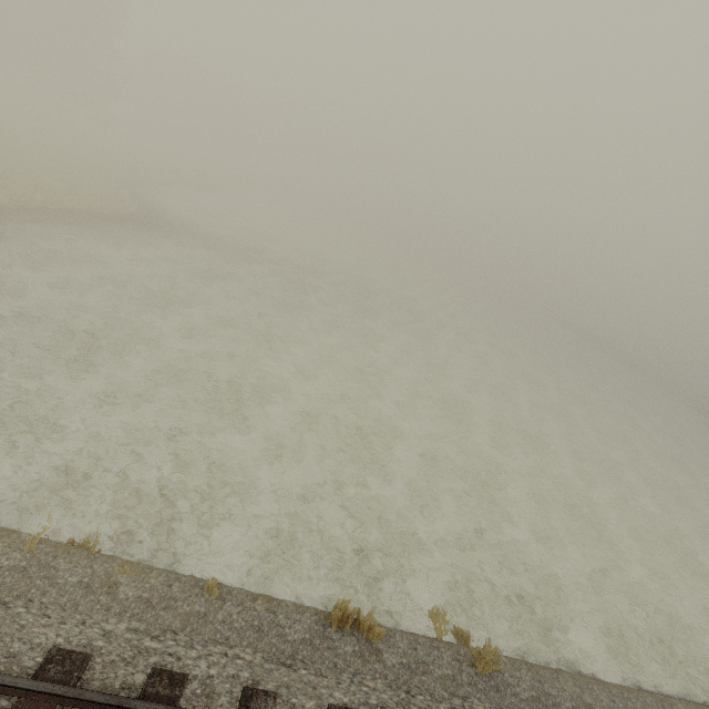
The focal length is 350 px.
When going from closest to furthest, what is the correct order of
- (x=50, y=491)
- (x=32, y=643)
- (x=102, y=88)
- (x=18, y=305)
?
(x=32, y=643) → (x=50, y=491) → (x=18, y=305) → (x=102, y=88)

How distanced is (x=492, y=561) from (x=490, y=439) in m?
7.90

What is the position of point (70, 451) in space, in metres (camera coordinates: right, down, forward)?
(-7.16, 2.44, 8.93)

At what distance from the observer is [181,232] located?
1005 inches

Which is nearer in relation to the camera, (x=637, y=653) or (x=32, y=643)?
(x=32, y=643)

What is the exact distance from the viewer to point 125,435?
9969 millimetres

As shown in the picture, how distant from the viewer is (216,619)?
6.28 m

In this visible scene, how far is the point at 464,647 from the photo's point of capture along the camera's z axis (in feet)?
25.5

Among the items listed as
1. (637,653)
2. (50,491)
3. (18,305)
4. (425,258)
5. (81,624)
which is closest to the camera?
(81,624)

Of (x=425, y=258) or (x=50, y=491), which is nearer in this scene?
(x=50, y=491)

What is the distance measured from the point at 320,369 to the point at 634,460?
891 inches

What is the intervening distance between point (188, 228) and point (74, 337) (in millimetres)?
17401

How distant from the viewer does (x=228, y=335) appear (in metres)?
16.6

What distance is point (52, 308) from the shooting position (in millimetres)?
12992

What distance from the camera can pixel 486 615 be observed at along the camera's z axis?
979 centimetres

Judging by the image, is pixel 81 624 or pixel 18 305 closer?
pixel 81 624

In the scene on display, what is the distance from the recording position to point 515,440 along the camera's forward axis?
19719 millimetres
